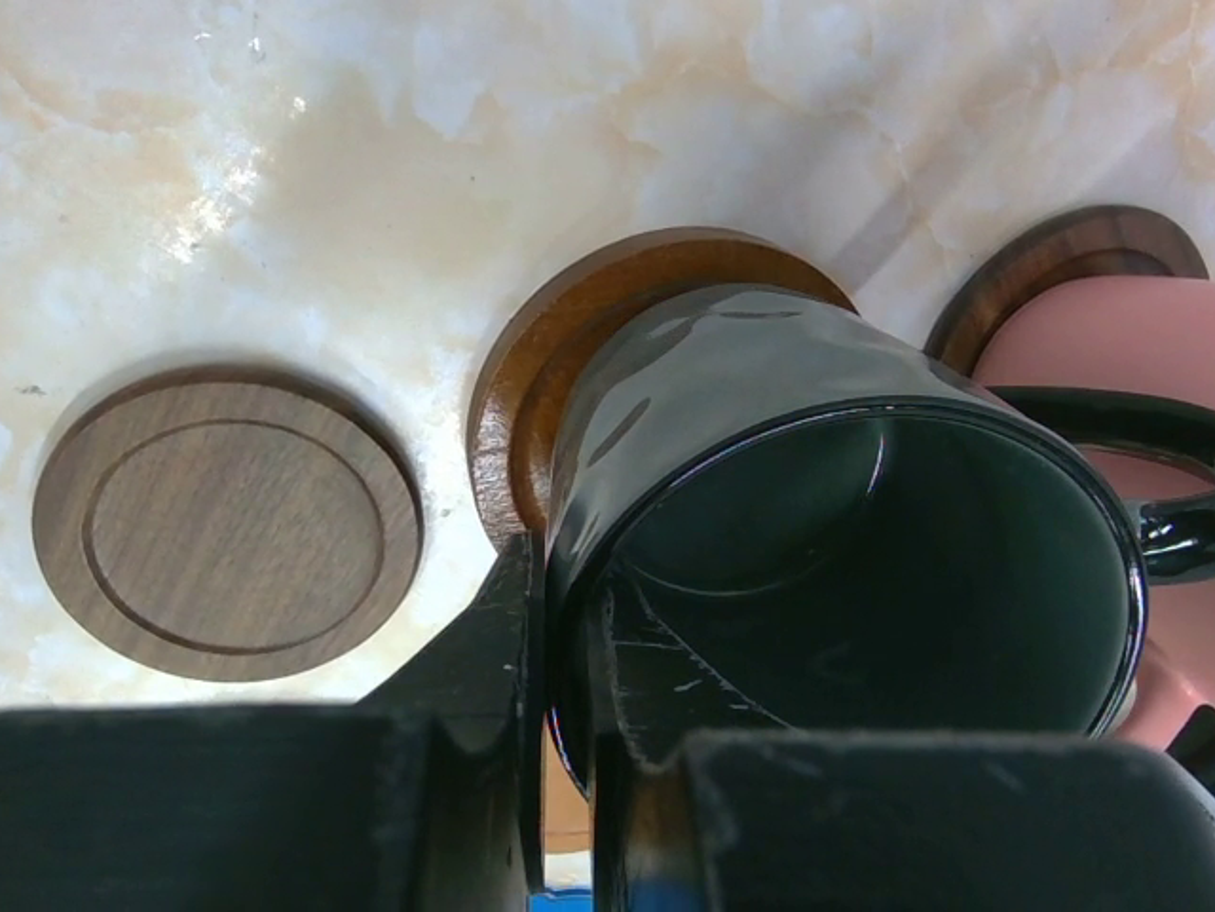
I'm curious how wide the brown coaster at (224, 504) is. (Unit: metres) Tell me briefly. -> It measures about 0.089 m.
